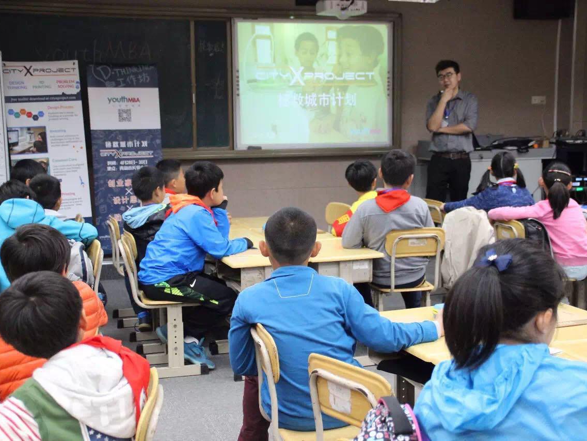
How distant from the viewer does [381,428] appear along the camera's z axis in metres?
1.20

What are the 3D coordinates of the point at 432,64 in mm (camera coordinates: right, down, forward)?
(1482, -1664, 7354)

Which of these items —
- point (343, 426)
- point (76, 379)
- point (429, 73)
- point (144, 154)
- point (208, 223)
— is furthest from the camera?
point (429, 73)

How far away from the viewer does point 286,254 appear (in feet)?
7.19

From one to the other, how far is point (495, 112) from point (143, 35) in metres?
3.86

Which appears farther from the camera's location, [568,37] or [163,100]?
[568,37]

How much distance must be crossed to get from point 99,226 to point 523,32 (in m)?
4.98

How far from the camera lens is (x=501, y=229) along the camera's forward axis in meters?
4.39

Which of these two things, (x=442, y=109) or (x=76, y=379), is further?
(x=442, y=109)

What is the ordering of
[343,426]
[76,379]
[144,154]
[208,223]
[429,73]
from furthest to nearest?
[429,73], [144,154], [208,223], [343,426], [76,379]

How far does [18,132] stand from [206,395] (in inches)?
138

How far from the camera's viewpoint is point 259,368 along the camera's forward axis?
6.97 ft

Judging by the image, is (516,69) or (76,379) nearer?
(76,379)

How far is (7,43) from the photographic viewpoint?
6012 mm

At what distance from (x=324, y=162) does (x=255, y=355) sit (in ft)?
16.6

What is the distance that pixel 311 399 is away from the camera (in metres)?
2.00

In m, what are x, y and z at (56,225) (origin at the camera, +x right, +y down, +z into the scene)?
(-1.23, 0.02, 3.59)

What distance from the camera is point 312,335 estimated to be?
2029 millimetres

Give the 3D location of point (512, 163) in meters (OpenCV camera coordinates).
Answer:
(1.47, -0.38, 4.62)

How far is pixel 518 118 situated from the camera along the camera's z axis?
7718mm

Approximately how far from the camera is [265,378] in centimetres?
213

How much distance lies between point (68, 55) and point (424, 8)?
11.8 feet

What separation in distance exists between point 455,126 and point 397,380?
4.54 m
